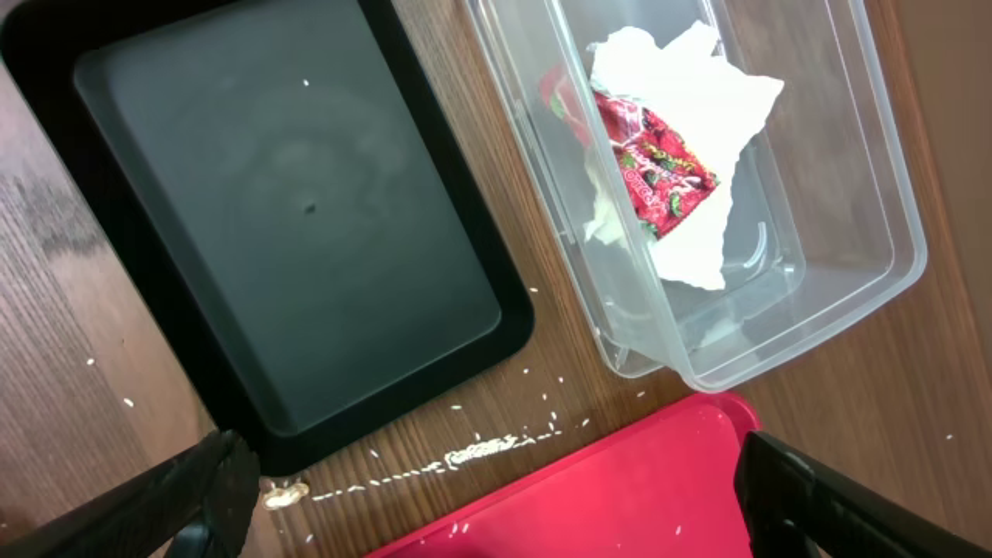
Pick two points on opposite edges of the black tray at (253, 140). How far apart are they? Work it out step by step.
True size ≈ 20.4 cm
Opposite edges: (121, 259), (430, 90)
Size in pixels = √((430 - 121)² + (259 - 90)²) = 352 px
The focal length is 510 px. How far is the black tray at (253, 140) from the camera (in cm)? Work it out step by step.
Depth = focal length · true size / size in pixels = 510 · 20.4 / 352 = 29.6 cm
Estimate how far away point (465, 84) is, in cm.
33.3
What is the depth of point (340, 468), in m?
0.322
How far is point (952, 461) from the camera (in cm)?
46.5
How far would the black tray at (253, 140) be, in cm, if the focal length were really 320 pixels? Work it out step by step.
Depth = focal length · true size / size in pixels = 320 · 20.4 / 352 = 18.5 cm
